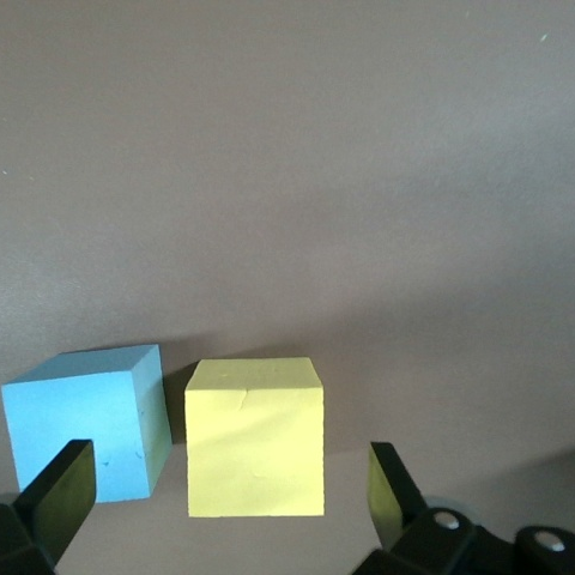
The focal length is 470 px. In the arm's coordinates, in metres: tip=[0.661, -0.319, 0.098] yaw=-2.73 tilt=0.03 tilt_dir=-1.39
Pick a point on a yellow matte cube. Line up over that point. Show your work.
Yellow matte cube: at (252, 410)
Where the gripper would land: (236, 428)
Offset right in the image ~ 0.007 m
Offset up in the image ~ 0.009 m
Image right, in the arm's axes = (cos(yaw), sin(yaw)) = (cos(-2.73), sin(-2.73)) = (-0.916, -0.400)
Image up, in the arm's axes = (-sin(yaw), cos(yaw)) = (0.400, -0.916)
Move = offset right * image right + offset up * image up = 0.007 * (-0.916, -0.400) + 0.009 * (0.400, -0.916) = (-0.003, -0.011) m
Target = tip + move = (0.661, -0.319) + (-0.003, -0.011) = (0.658, -0.330) m
Distance to move = sqrt((-0.003)**2 + (-0.011)**2) = 0.011 m
Lined up to begin with (within 0.02 m)? 0.011 < 0.02, so yes
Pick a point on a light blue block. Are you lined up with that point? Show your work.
Light blue block: at (101, 395)
Where the gripper would land: (236, 428)
Offset right in the image ~ -0.060 m
Offset up in the image ~ 0.015 m
Image right, in the arm's axes = (cos(yaw), sin(yaw)) = (cos(-2.73), sin(-2.73)) = (-0.916, -0.400)
Image up, in the arm's axes = (-sin(yaw), cos(yaw)) = (0.400, -0.916)
Move = offset right * image right + offset up * image up = -0.060 * (-0.916, -0.400) + 0.015 * (0.400, -0.916) = (0.061, 0.010) m
Target = tip + move = (0.661, -0.319) + (0.061, 0.010) = (0.722, -0.309) m
Distance to move = sqrt(0.061**2 + 0.010**2) = 0.062 m
Lined up (within 0.02 m)? 0.062 >= 0.02, so no
